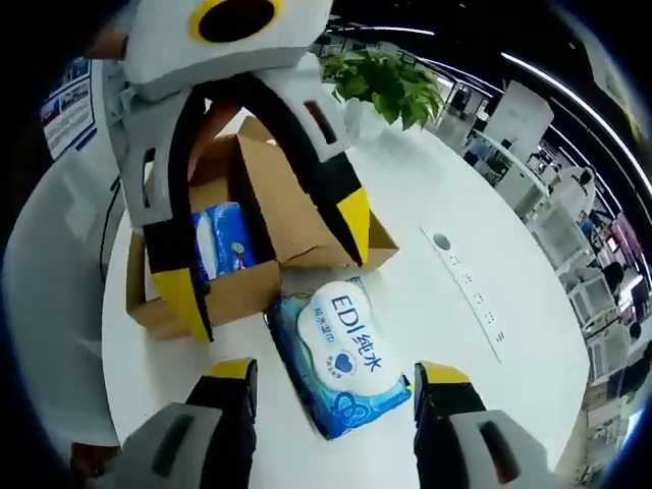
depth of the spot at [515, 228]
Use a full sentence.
The distance from the camera to the spot at [515, 228] comes out to 0.544 meters.
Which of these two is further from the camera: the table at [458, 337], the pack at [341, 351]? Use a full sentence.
Depth comparison of the table at [458, 337] and the pack at [341, 351]: the farther is the table.
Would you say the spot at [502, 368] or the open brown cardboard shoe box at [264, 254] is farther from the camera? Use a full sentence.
Between the spot at [502, 368] and the open brown cardboard shoe box at [264, 254], the one lying at greater depth is the spot at [502, 368].
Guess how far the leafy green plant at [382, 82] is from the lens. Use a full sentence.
Relative to the camera, the leafy green plant at [382, 82] sits at a depth of 0.412 meters.
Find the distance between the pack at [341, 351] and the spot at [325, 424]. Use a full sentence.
A straight line from the pack at [341, 351] to the spot at [325, 424] would be 0.070 meters long.
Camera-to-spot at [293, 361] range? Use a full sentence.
From the viewpoint of this photo, the spot at [293, 361] is 0.190 meters away.
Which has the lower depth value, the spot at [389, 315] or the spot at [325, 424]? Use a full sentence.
Between the spot at [389, 315] and the spot at [325, 424], the one that comes first in depth is the spot at [325, 424].
